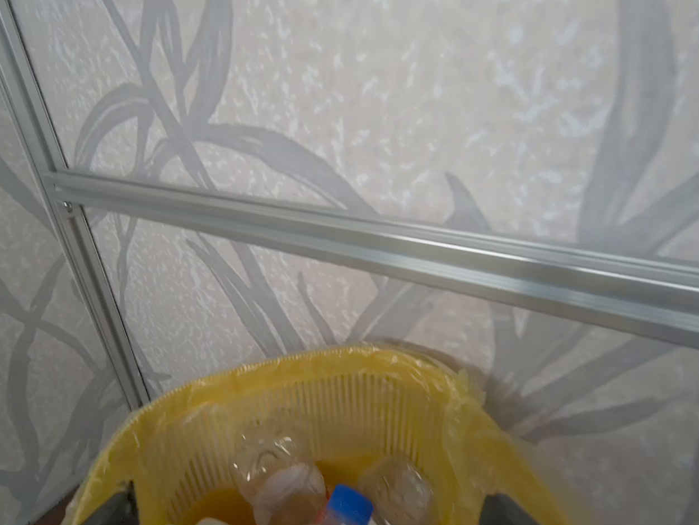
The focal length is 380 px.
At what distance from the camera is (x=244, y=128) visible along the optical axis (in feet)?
1.07

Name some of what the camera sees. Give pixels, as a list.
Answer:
- blue-capped clear bottle (347, 514)

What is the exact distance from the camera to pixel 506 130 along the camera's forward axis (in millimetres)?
240

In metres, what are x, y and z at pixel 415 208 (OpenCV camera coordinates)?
(0.045, -0.035, 0.282)

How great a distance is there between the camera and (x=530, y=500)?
0.655 ft

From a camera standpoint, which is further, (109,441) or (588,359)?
(588,359)

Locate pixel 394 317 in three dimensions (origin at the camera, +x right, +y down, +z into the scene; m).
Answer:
(0.036, 0.045, 0.328)

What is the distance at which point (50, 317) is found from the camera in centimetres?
50.5

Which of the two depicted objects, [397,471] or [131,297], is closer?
[397,471]

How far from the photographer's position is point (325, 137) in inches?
11.58

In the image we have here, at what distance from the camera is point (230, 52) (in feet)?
1.00

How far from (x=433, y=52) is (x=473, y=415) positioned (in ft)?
0.68

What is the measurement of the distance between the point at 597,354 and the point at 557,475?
0.11 metres

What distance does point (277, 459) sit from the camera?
0.960 feet

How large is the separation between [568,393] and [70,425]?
68.6 cm

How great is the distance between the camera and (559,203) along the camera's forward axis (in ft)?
0.79

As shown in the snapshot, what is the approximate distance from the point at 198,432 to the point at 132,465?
5.3 centimetres
